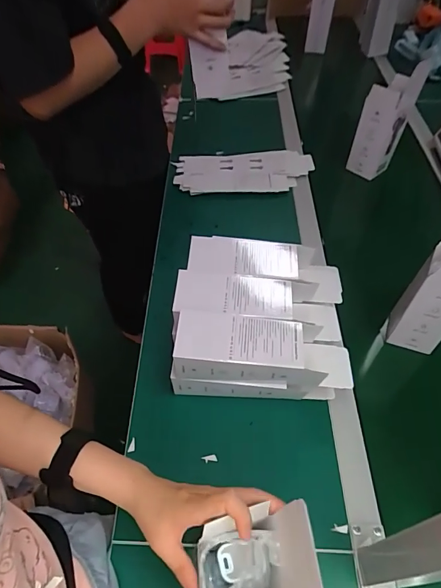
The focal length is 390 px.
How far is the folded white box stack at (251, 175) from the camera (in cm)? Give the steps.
Edge pixels: (173, 178), (314, 169)
Actual span ~ 33.8 cm
Apparent span = sqrt((314 - 173)**2 + (178 - 169)**2) = 141 px
Distance = focal length * actual span / apparent span = 390 * 33.8 / 141 = 93.5 cm
